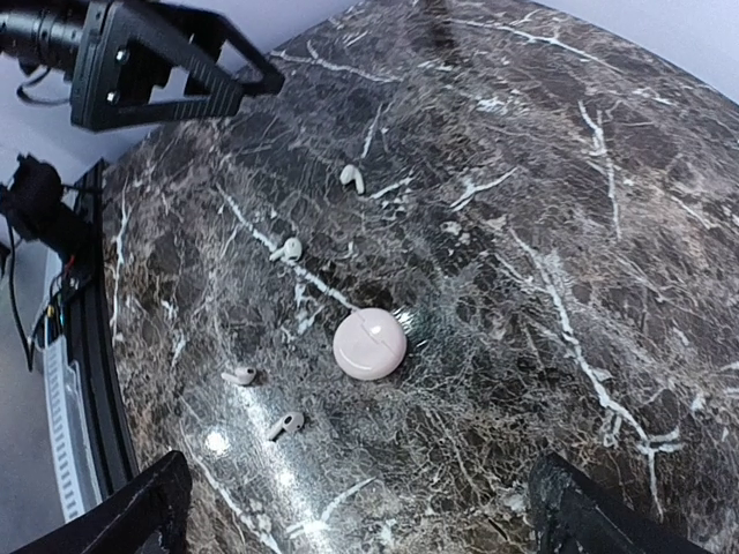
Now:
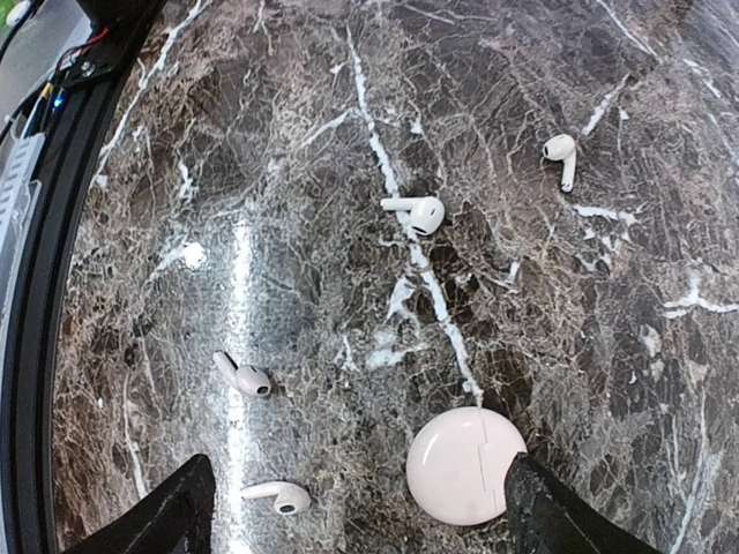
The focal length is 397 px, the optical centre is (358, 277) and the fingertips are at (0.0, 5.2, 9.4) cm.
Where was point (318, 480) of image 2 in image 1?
[303, 405]
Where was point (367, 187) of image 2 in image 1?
[261, 256]
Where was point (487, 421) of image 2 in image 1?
[362, 313]
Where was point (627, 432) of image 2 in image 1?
[465, 279]
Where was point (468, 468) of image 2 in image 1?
[361, 337]
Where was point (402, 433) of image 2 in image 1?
[332, 353]
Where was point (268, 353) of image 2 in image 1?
[249, 359]
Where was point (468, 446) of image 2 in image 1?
[355, 327]
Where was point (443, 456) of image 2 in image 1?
[347, 340]
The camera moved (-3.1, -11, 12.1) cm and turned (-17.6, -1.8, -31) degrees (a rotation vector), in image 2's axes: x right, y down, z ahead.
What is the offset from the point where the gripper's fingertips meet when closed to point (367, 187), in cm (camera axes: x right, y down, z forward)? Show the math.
Match in image 1: (261, 256)
Lens distortion: small
Corrected for the turn = (261, 256) rotated by (17.6, 1.8, 31) degrees = (327, 85)
Parallax in y = 85 − 187 = -102 px
Pixels from centre = 85 − 277 = -192 px
Depth = (focal length × move down − pixels from centre × move ahead) / parallax = (397 × (-11) − (-192) × 12.1) / (-102) = (-4367 − (-2323.2)) / (-102) = -2043.8 / (-102) = 20.0 cm
Right of the camera = (x − centre x) × depth / focal length = (367 − 358) × 20.0 / 397 = 0.5 cm
Down from the camera = (y − centre y) × depth / focal length = (187 − 277) × 20.0 / 397 = -4.5 cm
From the fingertips = (right, down, depth) − fingertips = (0.5, -4.5, 20.0) − (0.0, 5.2, 9.4) = (0.5, -9.7, 10.6) cm
Would the fingertips close on that exact spot? no
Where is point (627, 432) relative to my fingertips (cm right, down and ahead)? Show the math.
Match in image 1: (465, 279)
Lens distortion: too large to triangulate
Depth by eye ≈ 14.7 cm
Right of the camera ≈ 12.6 cm
Down from the camera ≈ 7.3 cm
From the fingertips = (right, down, depth) − fingertips = (12.6, 7.3, 14.7) − (0.0, 5.2, 9.4) = (12.6, 2.1, 5.3) cm
Would the fingertips close on that exact spot? no
